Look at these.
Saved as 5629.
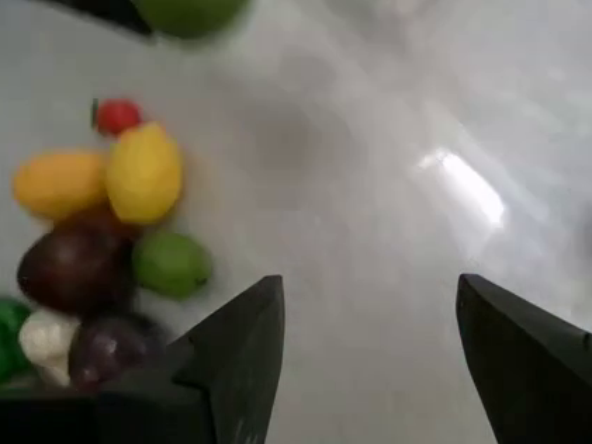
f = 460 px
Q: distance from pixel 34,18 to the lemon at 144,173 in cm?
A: I'd say 22.4 centimeters.
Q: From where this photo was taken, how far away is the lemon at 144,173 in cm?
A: 31.2 centimeters or so.
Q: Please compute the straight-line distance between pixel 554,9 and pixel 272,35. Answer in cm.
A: Estimated: 19.7 centimeters.
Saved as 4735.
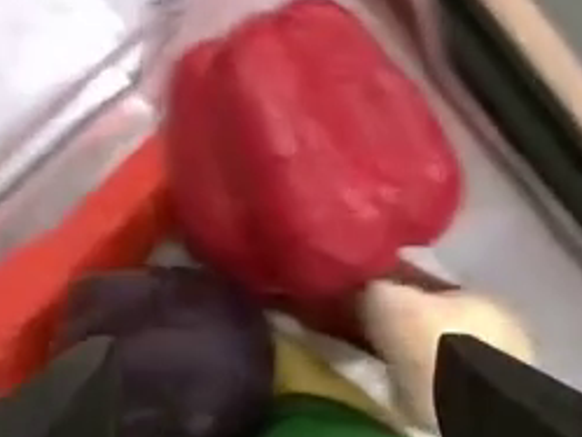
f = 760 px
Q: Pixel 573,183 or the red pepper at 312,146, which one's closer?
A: The red pepper at 312,146 is closer to the camera.
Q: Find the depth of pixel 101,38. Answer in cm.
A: I'd estimate 26.9 centimeters.
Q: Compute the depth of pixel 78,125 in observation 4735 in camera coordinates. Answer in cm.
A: It's roughly 26.7 centimeters from the lens.
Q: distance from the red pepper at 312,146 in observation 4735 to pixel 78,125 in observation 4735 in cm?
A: Looks like 11.3 centimeters.
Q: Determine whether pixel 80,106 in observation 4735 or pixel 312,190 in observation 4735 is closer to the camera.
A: Pixel 312,190 in observation 4735 is closer to the camera.
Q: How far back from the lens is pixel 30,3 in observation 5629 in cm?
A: Its depth is about 42.0 centimeters.
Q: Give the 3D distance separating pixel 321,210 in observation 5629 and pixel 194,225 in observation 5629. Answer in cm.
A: Straight line: 9.7 centimeters.
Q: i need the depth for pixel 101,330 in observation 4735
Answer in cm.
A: It's 18.9 centimeters away.
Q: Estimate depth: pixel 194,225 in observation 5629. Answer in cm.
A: It's roughly 34.5 centimeters from the lens.
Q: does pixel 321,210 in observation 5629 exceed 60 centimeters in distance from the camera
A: No.
